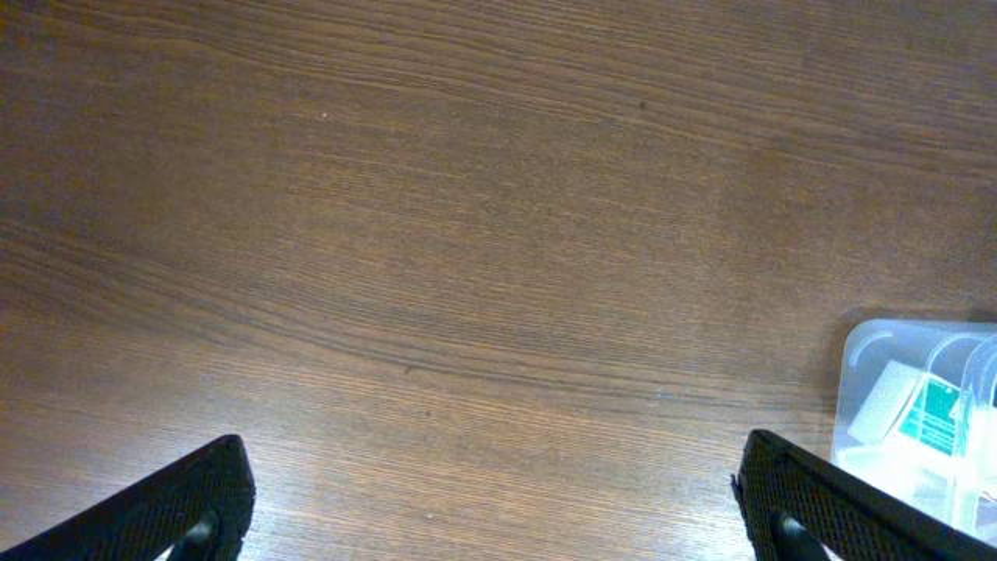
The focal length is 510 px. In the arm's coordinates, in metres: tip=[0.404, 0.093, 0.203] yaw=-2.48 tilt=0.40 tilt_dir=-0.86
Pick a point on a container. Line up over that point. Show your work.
Container: pixel (915, 421)
Spot straight below the gripper: (507, 316)
Gap right in the picture ≈ 0.230 m
Gap up in the picture ≈ -0.053 m
Picture right, in the arm's axes = (cos(yaw), sin(yaw)) = (cos(-2.48), sin(-2.48)) = (-0.789, -0.614)
Picture up, in the arm's axes = (-sin(yaw), cos(yaw)) = (0.614, -0.789)
Move = gap right · picture right + gap up · picture up = 0.230 · (-0.789, -0.614) + (-0.053) · (0.614, -0.789) = (-0.214, -0.099) m
Target = tip + move = (0.404, 0.093) + (-0.214, -0.099) = (0.190, -0.006) m
Distance to move = √((-0.214)² + (-0.099)²) = 0.236 m
Lined up to begin with (within 0.02 m)? 0.236 ≥ 0.02, so no
